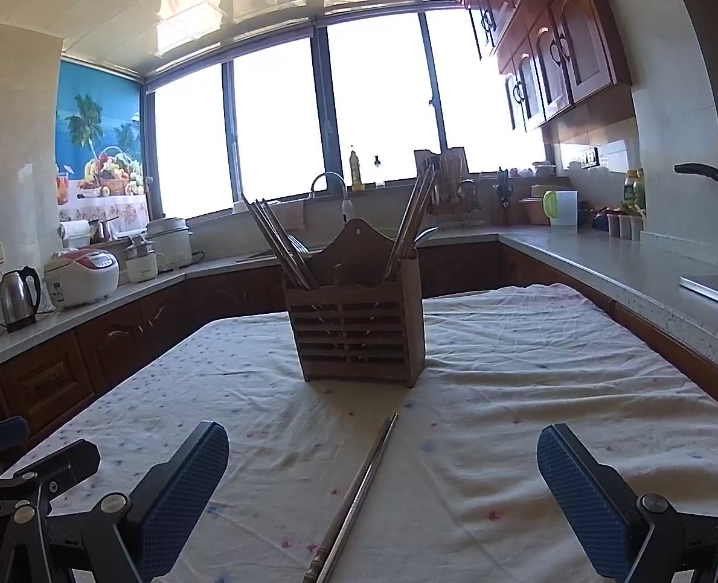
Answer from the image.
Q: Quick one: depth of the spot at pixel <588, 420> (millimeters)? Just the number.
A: 266
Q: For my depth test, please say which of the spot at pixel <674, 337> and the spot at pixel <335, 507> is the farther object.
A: spot at pixel <674, 337>
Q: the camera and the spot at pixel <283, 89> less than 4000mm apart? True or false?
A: true
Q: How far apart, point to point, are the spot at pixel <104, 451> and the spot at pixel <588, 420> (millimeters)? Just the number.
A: 486
